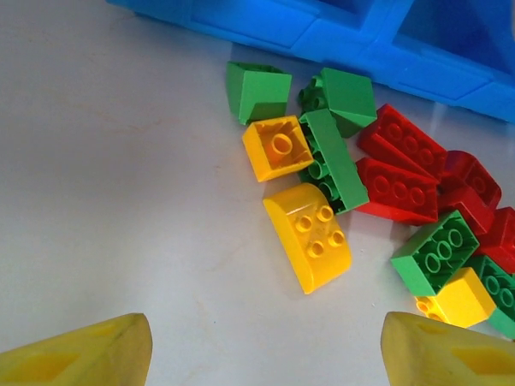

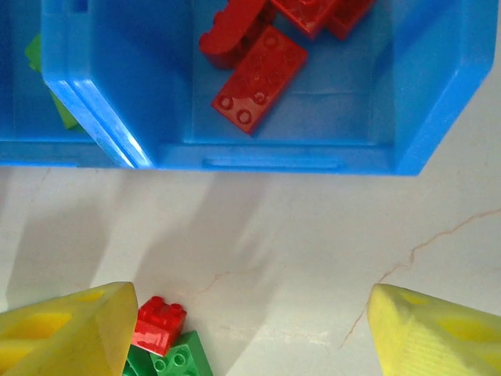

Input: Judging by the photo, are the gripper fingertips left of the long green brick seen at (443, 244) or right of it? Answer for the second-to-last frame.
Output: left
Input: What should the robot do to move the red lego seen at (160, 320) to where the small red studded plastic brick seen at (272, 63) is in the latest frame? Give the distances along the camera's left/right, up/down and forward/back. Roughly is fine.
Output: 77 mm right, then 173 mm up, then 21 mm back
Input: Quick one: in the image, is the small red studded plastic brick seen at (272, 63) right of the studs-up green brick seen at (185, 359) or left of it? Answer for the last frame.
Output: right
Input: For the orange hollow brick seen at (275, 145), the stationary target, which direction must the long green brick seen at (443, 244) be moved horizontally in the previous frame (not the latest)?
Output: left
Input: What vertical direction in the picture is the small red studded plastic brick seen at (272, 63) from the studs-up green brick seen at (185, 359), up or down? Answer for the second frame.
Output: up
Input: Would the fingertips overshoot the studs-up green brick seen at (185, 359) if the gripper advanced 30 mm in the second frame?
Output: no
